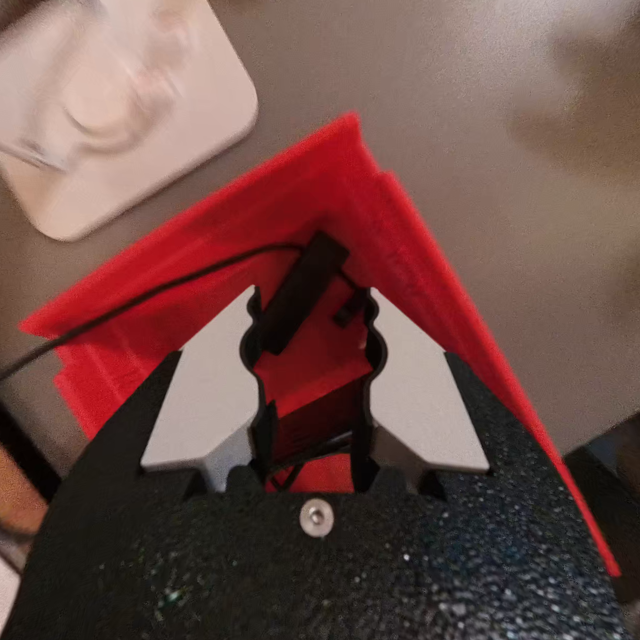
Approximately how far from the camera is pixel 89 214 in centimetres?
24.6

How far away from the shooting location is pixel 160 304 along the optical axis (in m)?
0.227

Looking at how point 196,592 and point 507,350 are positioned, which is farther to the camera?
point 507,350

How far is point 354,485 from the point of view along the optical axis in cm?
25.8

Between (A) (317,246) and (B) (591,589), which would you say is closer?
(B) (591,589)

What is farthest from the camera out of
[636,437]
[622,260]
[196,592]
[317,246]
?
[636,437]

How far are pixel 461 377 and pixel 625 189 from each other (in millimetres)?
284

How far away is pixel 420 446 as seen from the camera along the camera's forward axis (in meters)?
0.066

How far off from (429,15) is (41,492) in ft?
1.734

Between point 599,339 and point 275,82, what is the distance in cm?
34.8

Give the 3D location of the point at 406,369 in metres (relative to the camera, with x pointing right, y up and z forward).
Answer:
(0.025, -0.015, 0.086)

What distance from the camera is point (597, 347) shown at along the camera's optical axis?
24.9 cm

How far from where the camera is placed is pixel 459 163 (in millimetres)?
240

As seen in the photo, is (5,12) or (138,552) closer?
(138,552)

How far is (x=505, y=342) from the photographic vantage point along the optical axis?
0.251m

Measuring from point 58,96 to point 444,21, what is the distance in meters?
0.324

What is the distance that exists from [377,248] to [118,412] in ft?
0.571

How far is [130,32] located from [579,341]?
457 millimetres

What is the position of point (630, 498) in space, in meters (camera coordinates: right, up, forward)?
(0.289, -0.166, 0.277)

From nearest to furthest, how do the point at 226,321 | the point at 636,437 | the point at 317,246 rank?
the point at 226,321
the point at 317,246
the point at 636,437

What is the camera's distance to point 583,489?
0.920 feet

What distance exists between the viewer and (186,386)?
0.258 feet

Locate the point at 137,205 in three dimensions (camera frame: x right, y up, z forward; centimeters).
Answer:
(-16.2, 10.2, 24.9)
